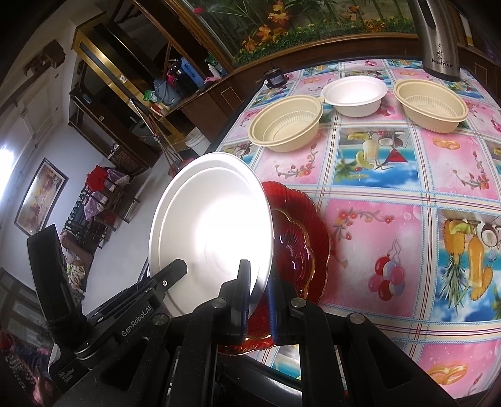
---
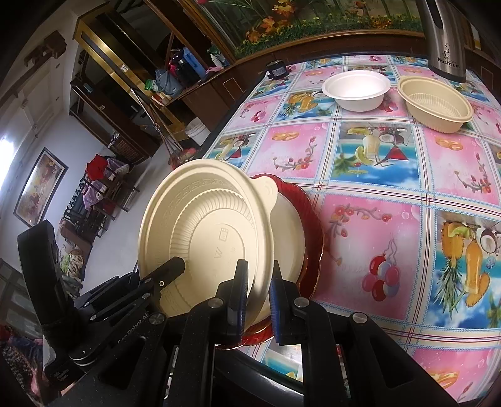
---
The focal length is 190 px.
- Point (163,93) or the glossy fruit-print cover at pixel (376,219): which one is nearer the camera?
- the glossy fruit-print cover at pixel (376,219)
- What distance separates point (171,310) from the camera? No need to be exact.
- approximately 6 inches
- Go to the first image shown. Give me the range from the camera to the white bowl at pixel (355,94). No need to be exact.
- approximately 12 inches
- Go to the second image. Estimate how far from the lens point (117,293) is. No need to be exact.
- approximately 6 inches
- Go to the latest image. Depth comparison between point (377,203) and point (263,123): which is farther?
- point (263,123)
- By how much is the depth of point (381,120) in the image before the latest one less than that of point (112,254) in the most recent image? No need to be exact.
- 80 inches
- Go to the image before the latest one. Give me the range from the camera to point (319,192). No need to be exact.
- approximately 10 inches
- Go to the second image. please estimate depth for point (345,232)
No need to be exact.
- approximately 8 inches
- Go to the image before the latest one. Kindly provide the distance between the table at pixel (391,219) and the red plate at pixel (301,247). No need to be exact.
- approximately 4 inches
